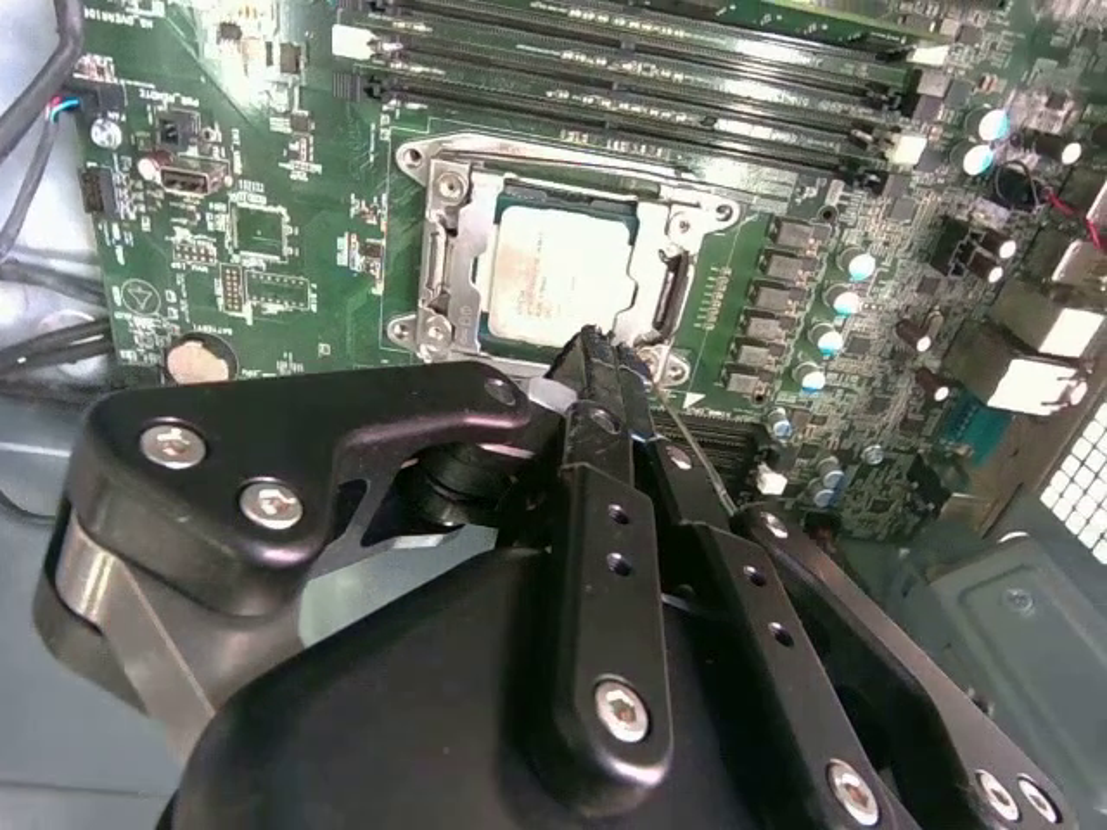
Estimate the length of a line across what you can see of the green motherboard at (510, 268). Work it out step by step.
Real size: about 29.3 cm
Endpoints: (102, 268), (1028, 268)
Size in pixels = 1028 - 102 = 926 px
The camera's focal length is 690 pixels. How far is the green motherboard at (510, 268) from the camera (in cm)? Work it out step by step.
Distance = focal length * real size / size in pixels = 690 * 29.3 / 926 = 21.8 cm
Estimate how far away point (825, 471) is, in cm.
25.2
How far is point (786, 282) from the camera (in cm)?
21.8
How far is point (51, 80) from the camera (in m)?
0.166
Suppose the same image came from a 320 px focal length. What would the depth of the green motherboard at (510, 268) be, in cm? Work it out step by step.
Distance = focal length * real size / size in pixels = 320 * 29.3 / 926 = 10.1 cm
